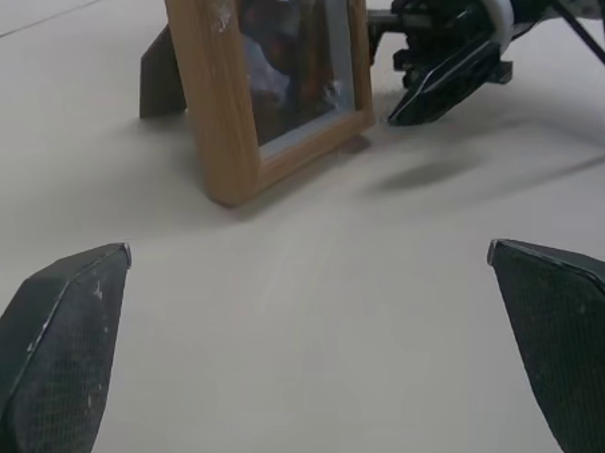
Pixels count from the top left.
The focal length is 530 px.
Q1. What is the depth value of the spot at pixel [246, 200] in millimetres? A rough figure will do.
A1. About 241 millimetres.

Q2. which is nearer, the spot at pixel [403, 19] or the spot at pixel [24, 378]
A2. That's the spot at pixel [24, 378].

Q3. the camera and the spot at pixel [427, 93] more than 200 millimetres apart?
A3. yes

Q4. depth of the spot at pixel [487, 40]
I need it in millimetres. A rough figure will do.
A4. 286 millimetres.

